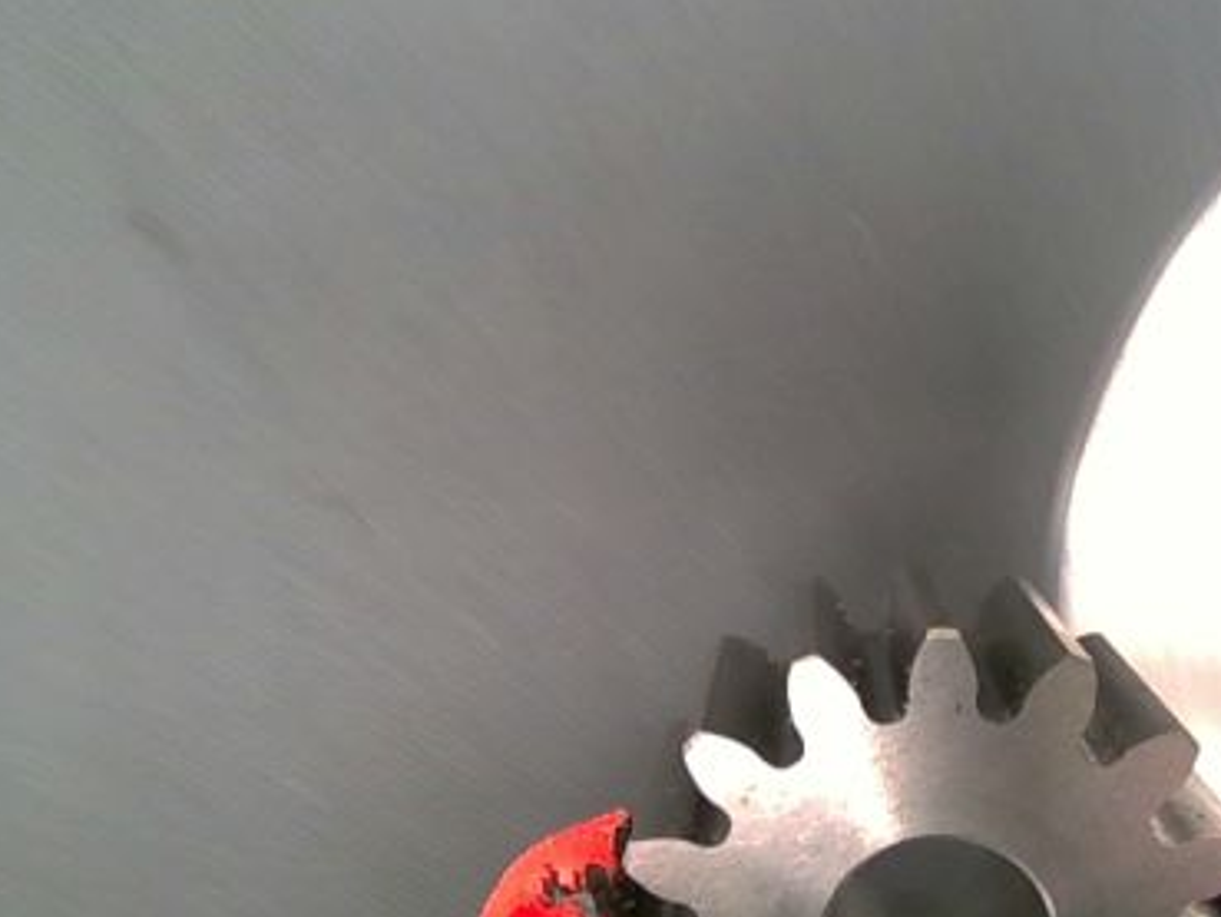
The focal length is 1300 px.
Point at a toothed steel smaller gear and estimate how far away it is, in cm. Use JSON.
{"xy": [1057, 862], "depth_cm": 8.1}
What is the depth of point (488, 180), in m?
0.133
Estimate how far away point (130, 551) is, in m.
0.140
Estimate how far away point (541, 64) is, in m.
0.131
